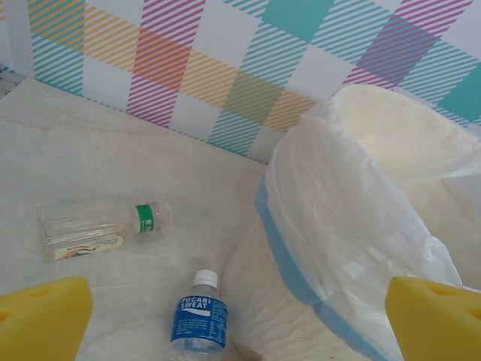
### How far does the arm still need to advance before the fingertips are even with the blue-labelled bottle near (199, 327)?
around 150 mm

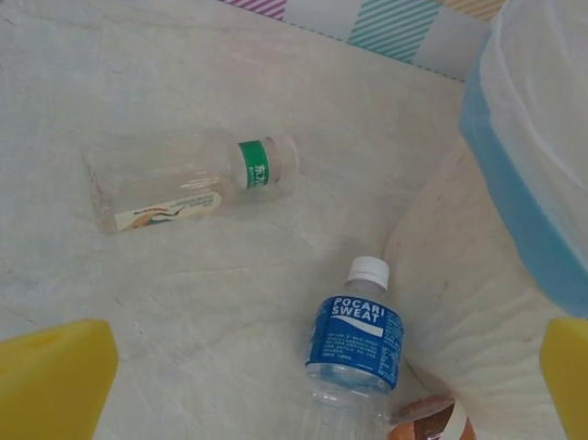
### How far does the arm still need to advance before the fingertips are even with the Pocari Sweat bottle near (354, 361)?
around 124 mm

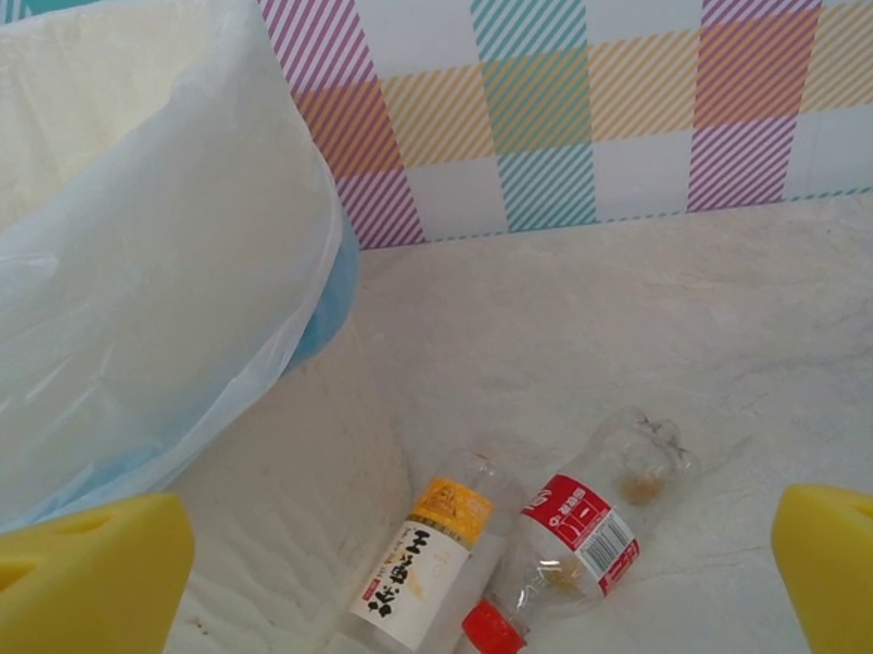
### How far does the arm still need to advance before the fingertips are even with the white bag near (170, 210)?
around 78 mm

